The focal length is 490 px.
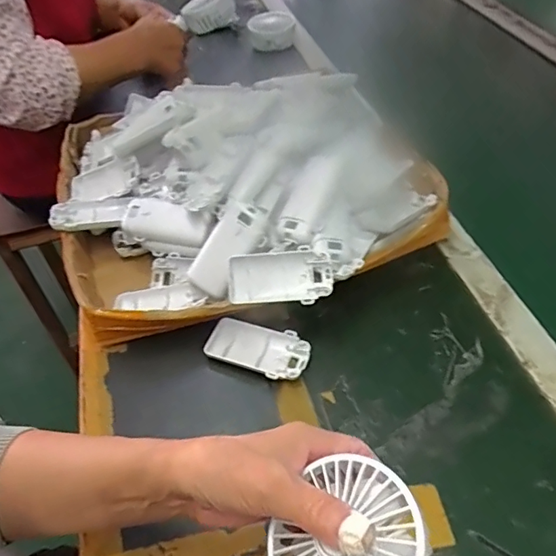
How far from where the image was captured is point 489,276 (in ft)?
1.723

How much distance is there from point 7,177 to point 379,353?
74.7 centimetres

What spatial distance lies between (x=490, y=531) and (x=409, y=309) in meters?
0.211

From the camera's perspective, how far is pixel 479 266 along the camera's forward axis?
1.756 feet

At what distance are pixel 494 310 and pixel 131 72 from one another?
0.608m

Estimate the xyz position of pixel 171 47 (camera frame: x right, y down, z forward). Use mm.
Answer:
(-165, -359, 767)

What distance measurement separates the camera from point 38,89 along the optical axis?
0.648 meters

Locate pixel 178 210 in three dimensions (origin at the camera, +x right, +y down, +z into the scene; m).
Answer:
(-0.104, -0.070, 0.513)

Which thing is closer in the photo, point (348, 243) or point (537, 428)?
point (537, 428)

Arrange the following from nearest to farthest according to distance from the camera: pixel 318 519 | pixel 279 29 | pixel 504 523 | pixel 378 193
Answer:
pixel 318 519
pixel 504 523
pixel 378 193
pixel 279 29

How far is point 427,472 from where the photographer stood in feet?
1.300

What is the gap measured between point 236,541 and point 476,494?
0.619 feet

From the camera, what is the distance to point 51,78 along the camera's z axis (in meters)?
0.666

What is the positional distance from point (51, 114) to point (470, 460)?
0.657 metres

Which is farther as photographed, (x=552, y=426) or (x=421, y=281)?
(x=421, y=281)

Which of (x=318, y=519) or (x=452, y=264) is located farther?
(x=452, y=264)

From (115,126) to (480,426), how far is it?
0.557 metres

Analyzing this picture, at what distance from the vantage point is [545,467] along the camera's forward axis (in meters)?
0.393

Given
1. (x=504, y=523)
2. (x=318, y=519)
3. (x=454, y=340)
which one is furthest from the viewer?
(x=454, y=340)

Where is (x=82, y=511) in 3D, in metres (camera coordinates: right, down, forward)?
(-0.123, 0.146, 0.308)

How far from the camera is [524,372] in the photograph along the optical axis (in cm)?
44.8

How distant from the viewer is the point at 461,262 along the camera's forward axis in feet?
1.769

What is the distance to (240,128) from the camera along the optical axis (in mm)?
522
